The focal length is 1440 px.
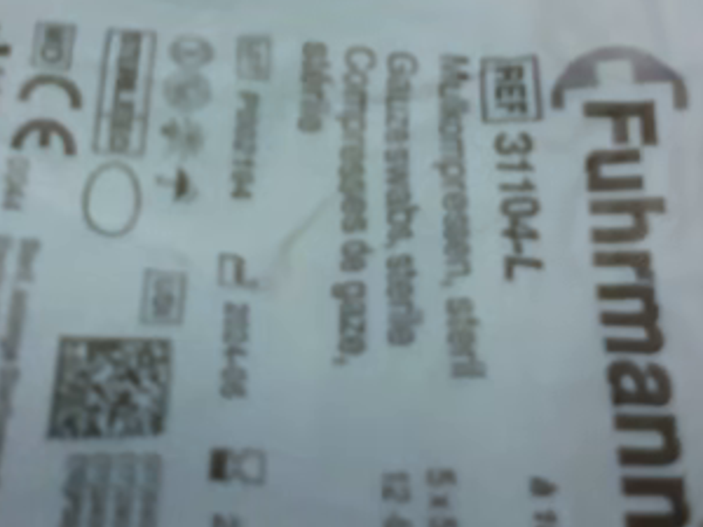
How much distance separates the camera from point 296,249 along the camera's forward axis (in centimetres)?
13.0

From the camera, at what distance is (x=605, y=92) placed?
0.479ft

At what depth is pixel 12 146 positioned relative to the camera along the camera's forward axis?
13.1 cm

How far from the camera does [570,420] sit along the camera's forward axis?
0.129 m

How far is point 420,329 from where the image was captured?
12.7 cm

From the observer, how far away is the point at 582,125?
0.145 m

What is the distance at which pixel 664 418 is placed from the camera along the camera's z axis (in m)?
0.130

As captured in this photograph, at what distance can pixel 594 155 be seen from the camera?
144mm

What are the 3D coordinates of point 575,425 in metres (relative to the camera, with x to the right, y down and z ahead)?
(0.019, 0.014, 0.129)

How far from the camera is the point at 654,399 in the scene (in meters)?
0.131

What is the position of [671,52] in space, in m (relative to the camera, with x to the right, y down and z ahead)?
(0.032, -0.021, 0.148)

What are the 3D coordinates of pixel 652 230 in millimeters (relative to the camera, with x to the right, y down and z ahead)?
(28, -3, 140)
